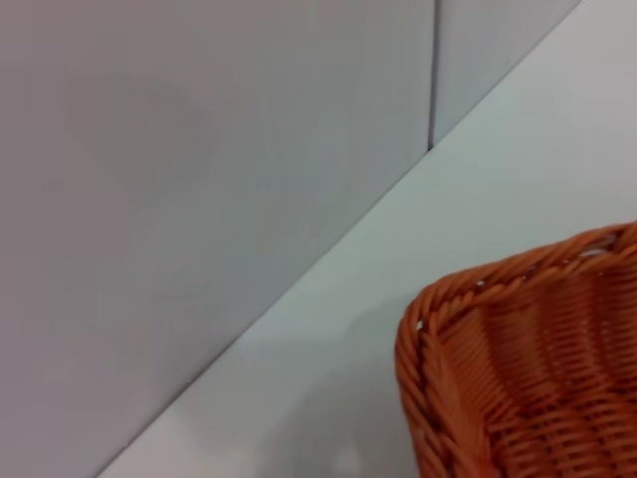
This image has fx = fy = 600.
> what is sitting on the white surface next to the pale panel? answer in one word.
basket
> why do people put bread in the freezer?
freezing bread keeps it from going stale or mouldy for much longer.
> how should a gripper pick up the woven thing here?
grip it gently by its thick braided rim so the weave doesn't get crushed.
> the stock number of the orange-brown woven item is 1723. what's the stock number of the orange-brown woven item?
its stock number is 1723.
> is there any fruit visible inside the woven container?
no, the part of it that's in view looks empty.
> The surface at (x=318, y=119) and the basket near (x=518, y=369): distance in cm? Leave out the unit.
14.3
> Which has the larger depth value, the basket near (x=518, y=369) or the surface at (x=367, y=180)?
surface at (x=367, y=180)
